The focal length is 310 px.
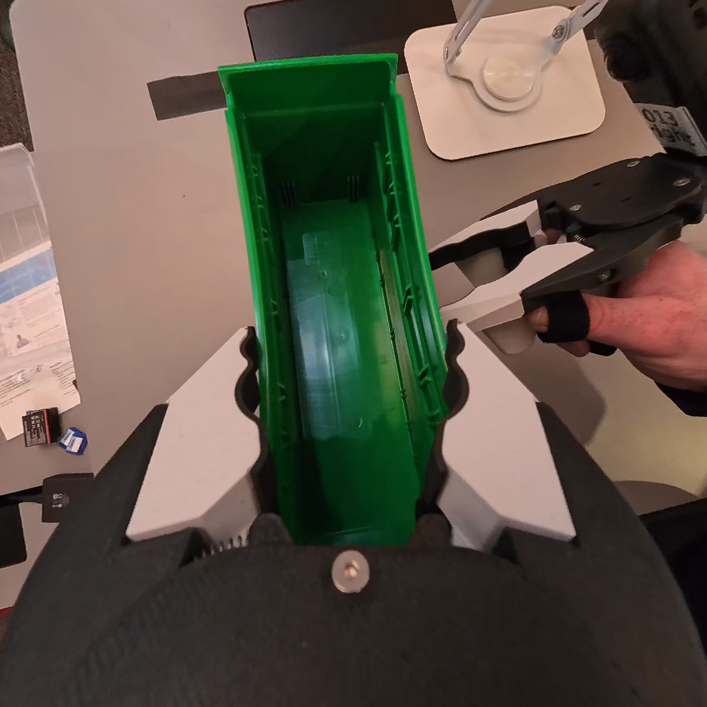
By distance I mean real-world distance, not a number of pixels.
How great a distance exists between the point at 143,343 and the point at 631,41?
42.9 centimetres

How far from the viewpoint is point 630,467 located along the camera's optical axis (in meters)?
0.36

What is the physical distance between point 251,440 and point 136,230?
39.5 centimetres

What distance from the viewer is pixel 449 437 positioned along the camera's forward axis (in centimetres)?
7.7

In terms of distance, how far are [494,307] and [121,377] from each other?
0.38 meters

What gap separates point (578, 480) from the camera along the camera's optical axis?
0.07m

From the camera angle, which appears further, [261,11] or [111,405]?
[261,11]

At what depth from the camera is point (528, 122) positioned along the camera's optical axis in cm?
38.1

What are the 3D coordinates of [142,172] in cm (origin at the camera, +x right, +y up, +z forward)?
(-24.5, 20.9, 36.3)

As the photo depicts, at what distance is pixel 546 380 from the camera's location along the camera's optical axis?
36.2 cm

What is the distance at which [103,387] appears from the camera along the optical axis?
1.124ft

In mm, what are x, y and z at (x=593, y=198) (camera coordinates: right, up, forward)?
(137, 88, 179)

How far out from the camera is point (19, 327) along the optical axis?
0.53m

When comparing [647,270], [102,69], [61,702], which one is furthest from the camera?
[102,69]

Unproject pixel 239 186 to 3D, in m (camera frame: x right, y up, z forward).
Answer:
(-0.058, 0.085, 0.159)

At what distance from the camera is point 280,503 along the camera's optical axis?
0.466 feet

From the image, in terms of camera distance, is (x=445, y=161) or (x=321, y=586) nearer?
(x=321, y=586)

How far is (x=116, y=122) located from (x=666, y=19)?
488 mm

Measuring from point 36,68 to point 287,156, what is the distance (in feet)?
1.32

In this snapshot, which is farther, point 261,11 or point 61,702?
point 261,11

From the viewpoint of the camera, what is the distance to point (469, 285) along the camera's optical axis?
367 millimetres

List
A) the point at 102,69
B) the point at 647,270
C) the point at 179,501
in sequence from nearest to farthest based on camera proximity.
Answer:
1. the point at 179,501
2. the point at 647,270
3. the point at 102,69

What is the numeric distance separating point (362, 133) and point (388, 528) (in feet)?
0.87
